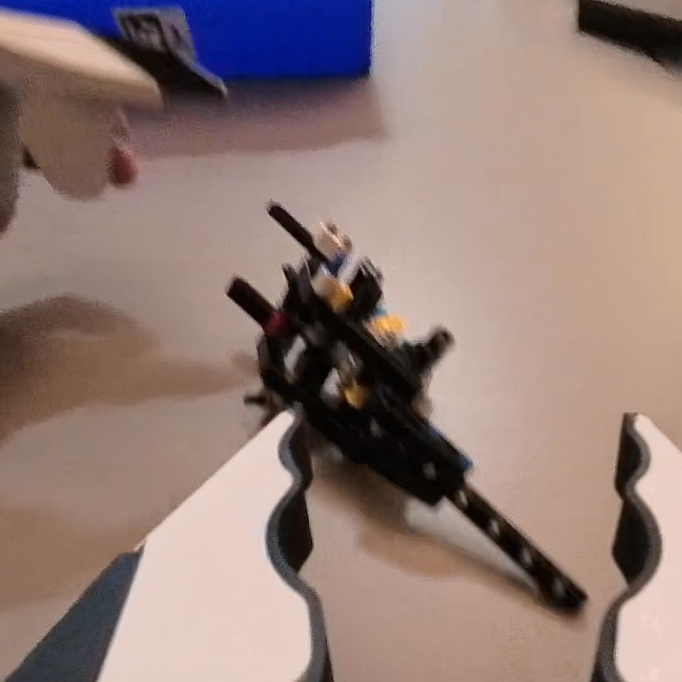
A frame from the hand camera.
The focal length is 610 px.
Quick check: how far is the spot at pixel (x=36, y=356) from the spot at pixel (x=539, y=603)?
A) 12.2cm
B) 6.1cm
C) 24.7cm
C
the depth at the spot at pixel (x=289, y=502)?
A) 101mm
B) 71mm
A
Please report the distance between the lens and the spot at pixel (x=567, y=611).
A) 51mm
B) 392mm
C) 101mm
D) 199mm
D
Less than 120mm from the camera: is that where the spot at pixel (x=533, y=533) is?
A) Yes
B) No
B
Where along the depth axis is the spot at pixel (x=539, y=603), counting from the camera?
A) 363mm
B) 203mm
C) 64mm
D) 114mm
B
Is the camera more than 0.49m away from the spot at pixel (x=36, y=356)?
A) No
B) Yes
A
